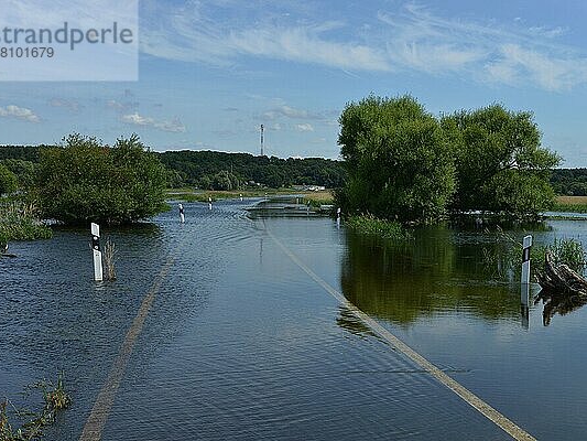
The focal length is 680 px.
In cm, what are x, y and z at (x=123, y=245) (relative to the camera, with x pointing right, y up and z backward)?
(-595, -87, -2398)

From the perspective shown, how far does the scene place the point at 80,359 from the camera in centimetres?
779

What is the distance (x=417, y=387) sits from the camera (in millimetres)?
6761

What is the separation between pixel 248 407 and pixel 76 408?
1.51 meters

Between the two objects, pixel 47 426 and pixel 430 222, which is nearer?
pixel 47 426

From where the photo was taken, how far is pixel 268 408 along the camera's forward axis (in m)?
6.07

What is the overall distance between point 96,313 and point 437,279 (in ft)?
25.5

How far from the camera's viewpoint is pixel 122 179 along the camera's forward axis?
119 feet

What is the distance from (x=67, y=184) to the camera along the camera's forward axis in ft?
115

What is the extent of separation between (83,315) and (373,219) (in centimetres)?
2726

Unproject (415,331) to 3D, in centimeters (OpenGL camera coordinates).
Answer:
(172, -156, -956)

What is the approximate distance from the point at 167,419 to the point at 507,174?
167ft

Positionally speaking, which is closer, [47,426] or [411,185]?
[47,426]

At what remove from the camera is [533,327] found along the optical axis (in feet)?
32.5

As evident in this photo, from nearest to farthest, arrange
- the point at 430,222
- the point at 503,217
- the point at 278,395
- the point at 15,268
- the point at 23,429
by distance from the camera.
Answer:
the point at 23,429, the point at 278,395, the point at 15,268, the point at 430,222, the point at 503,217

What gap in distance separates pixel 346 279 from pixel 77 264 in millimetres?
7196

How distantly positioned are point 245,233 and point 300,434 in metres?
25.2

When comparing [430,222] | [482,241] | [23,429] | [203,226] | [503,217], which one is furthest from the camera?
[503,217]

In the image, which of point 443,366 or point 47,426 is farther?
point 443,366

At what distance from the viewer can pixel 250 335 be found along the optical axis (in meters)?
9.13

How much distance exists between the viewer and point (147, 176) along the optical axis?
125 feet

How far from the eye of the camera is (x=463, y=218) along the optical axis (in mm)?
51421

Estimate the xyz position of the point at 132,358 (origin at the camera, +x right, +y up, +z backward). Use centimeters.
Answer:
(-184, -158, -782)
